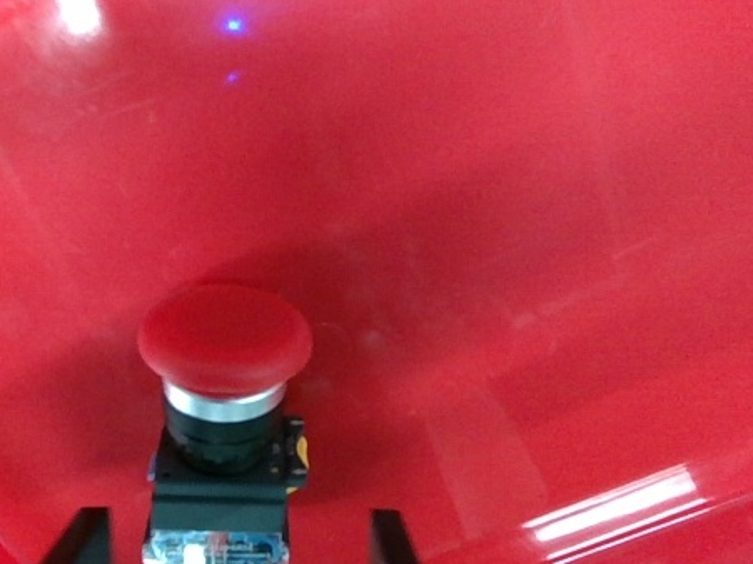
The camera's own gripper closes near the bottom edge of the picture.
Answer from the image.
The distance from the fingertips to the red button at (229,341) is 57 millimeters.
